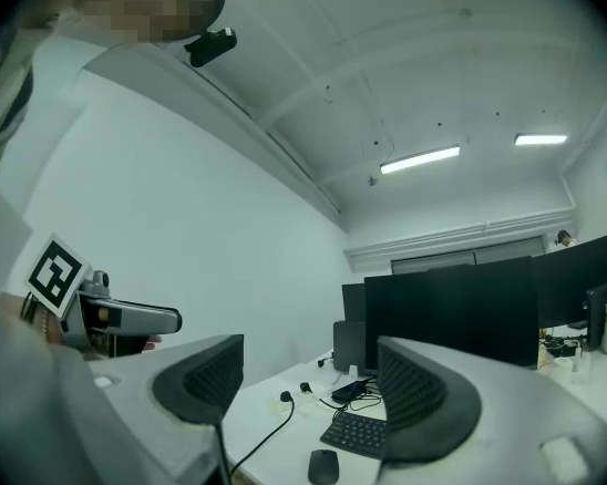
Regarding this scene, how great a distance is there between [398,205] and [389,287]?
11.526 ft

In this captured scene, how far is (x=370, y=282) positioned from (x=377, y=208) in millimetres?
3549

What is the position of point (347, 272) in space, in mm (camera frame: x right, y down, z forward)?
(909, 627, 3359)

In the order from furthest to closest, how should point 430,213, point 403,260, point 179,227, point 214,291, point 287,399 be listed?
point 403,260 > point 430,213 > point 214,291 > point 179,227 > point 287,399

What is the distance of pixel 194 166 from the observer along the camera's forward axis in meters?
1.12

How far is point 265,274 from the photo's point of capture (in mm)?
1524

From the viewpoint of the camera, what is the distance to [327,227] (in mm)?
2967

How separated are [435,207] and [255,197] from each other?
3394 millimetres

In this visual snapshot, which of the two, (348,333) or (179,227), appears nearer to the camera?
(348,333)

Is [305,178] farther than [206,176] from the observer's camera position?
Yes

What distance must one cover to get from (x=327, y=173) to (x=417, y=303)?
10.086 ft

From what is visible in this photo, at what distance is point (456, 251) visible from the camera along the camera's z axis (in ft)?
9.01

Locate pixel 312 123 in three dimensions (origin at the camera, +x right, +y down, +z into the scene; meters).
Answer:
(0.140, -1.820, 2.286)

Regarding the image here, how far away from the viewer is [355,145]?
2584 mm

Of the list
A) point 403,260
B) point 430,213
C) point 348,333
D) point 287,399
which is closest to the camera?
point 287,399

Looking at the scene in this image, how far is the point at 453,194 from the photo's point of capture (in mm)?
2672

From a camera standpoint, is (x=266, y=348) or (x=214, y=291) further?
(x=266, y=348)

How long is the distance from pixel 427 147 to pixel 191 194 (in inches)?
136.00

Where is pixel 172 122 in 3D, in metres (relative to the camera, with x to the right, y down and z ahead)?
(-1.034, -0.978, 0.983)

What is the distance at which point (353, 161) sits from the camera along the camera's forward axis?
2.90m

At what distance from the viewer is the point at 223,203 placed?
1.29 meters

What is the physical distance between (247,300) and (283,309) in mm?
452

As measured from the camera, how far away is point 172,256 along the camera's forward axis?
892 mm
